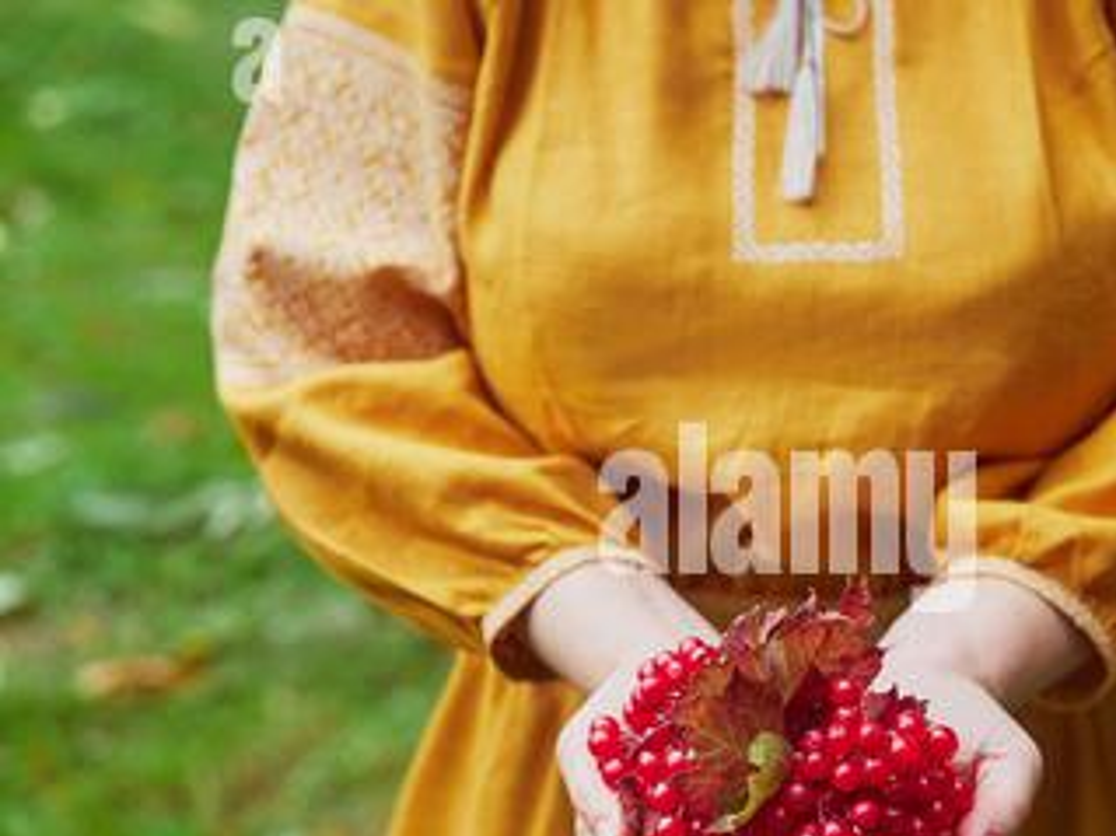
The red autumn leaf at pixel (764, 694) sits 4ft from the camera.
